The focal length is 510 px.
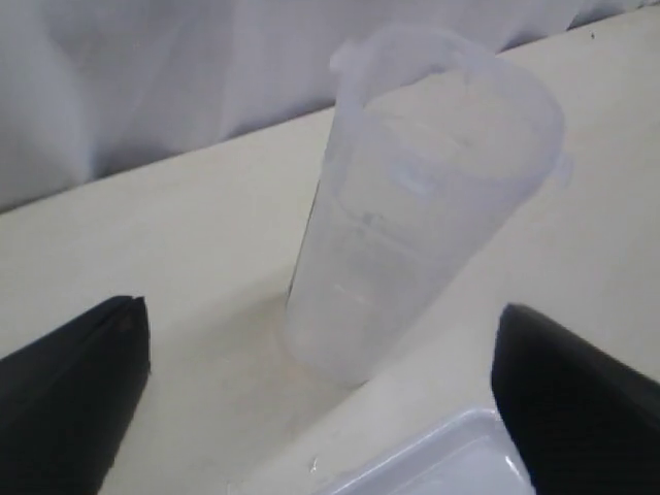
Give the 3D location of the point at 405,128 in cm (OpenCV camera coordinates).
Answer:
(3.3, -4.1, 21.8)

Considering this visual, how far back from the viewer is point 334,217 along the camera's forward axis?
188 mm

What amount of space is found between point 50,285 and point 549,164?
0.251m

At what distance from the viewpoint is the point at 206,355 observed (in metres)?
0.271

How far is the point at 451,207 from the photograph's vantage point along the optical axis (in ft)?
0.524

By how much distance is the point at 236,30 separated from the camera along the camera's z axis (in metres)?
0.318

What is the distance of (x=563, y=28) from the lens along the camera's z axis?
2.128 feet

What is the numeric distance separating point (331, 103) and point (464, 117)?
0.252 metres

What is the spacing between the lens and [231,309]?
11.49 inches

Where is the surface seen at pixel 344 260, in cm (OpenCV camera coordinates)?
(0.7, 1.4, 19.9)

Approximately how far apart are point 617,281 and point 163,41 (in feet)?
1.166

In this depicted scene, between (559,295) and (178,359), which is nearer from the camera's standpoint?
(178,359)

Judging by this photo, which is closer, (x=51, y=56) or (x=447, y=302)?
(x=51, y=56)

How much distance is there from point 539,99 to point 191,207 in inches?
8.75

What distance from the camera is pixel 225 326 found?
28.5 cm

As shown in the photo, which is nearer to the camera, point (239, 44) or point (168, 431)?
point (168, 431)

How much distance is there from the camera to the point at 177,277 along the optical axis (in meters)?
0.296

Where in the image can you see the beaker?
[413, 206]
